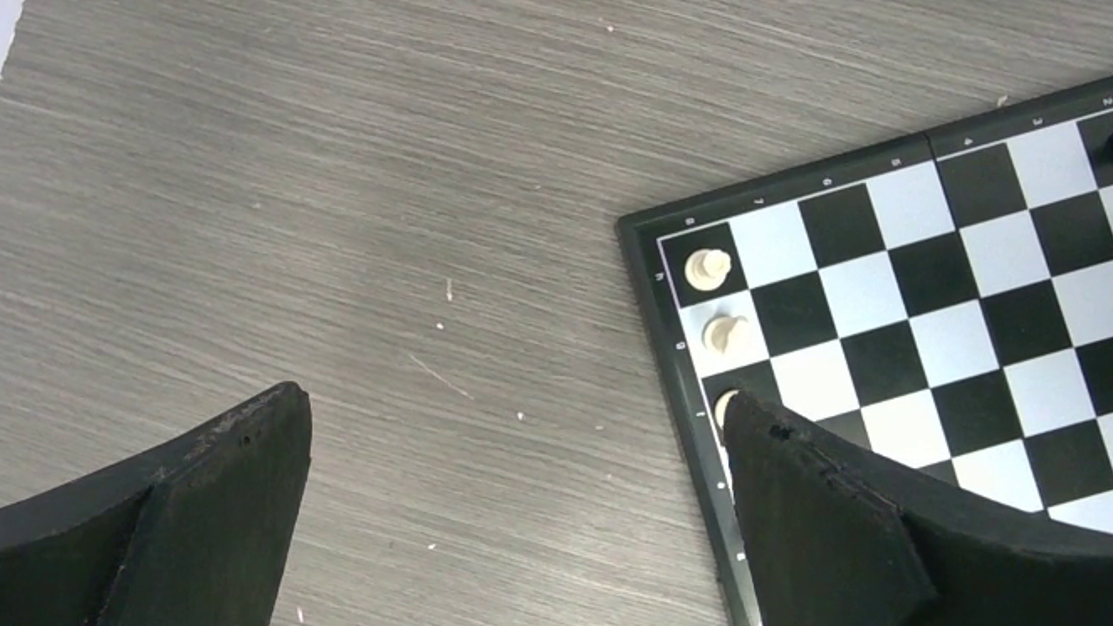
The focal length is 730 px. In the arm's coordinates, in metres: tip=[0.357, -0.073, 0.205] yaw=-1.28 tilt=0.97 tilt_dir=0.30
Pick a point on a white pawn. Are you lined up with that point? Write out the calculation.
White pawn: at (707, 264)
Going straight down, the gripper lands at: (523, 395)
Gap right in the picture ≈ 0.076 m
Gap up in the picture ≈ 0.054 m
Picture right, in the arm's axes = (cos(yaw), sin(yaw)) = (cos(-1.28), sin(-1.28)) = (0.287, -0.958)
Picture up, in the arm's axes = (-sin(yaw), cos(yaw)) = (0.958, 0.287)
Move = gap right × picture right + gap up × picture up = 0.076 × (0.287, -0.958) + 0.054 × (0.958, 0.287) = (0.074, -0.057) m
Goal = tip + move = (0.357, -0.073) + (0.074, -0.057) = (0.431, -0.130) m
Length of the move = √(0.074² + (-0.057)²) = 0.093 m
Lined up (within 0.02 m)? 0.093 ≥ 0.02, so no
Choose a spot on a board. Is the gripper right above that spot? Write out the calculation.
Board: at (949, 313)
Going straight down, the gripper lands at: (523, 395)
Gap right in the picture ≈ 0.186 m
Gap up in the picture ≈ 0.036 m
Picture right, in the arm's axes = (cos(yaw), sin(yaw)) = (cos(-1.28), sin(-1.28)) = (0.287, -0.958)
Picture up, in the arm's axes = (-sin(yaw), cos(yaw)) = (0.958, 0.287)
Move = gap right × picture right + gap up × picture up = 0.186 × (0.287, -0.958) + 0.036 × (0.958, 0.287) = (0.088, -0.168) m
Goal = tip + move = (0.357, -0.073) + (0.088, -0.168) = (0.445, -0.241) m
Length of the move = √(0.088² + (-0.168)²) = 0.190 m
Lined up (within 0.02 m)? 0.190 ≥ 0.02, so no
